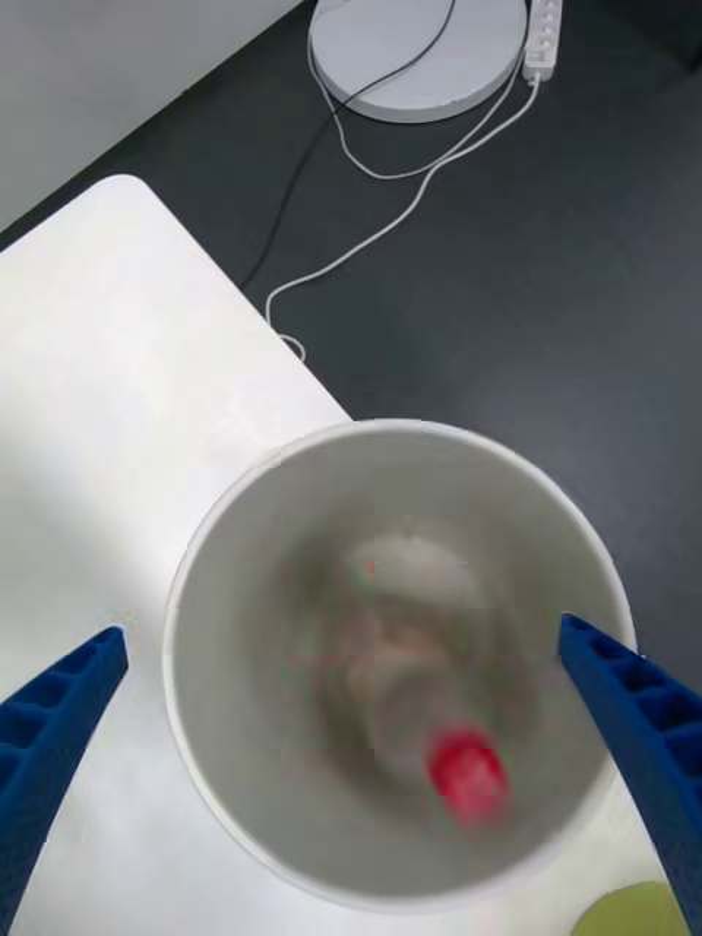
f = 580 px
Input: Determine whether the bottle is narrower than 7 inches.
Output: Yep
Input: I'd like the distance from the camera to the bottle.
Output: The bottle appears at a camera distance of 11.9 inches.
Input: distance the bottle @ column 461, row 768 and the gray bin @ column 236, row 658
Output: A string stretched from the bottle to the gray bin would measure 5.3 inches.
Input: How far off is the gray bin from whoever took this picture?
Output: The camera is separated from the gray bin by 12.8 inches.
